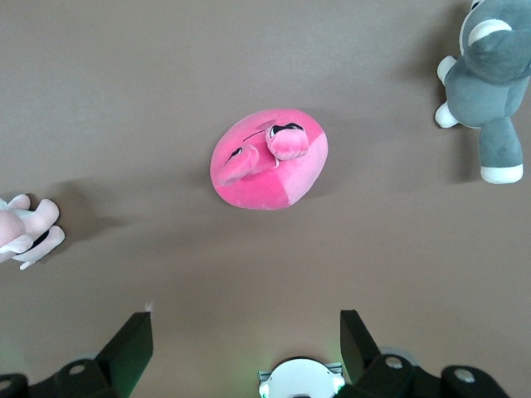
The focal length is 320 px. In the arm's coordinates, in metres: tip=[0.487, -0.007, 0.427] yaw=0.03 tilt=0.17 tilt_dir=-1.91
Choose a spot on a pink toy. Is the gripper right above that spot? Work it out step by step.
Pink toy: pixel (270, 157)
Going straight down, the gripper lands at: (270, 187)
Offset right in the image ≈ 0.001 m
Offset up in the image ≈ 0.043 m
Image right, in the arm's axes = (cos(yaw), sin(yaw)) = (cos(0.03), sin(0.03)) = (1.000, 0.030)
Image up, in the arm's axes = (-sin(yaw), cos(yaw)) = (-0.030, 1.000)
Move = offset right * image right + offset up * image up = 0.001 * (1.000, 0.030) + 0.043 * (-0.030, 1.000) = (0.000, 0.043) m
Target = tip + move = (0.487, -0.007) + (0.000, 0.043) = (0.487, 0.036) m
Distance to move = sqrt(0.000^2 + 0.043^2) = 0.043 m
Lined up (within 0.02 m)? 0.043 >= 0.02, so no
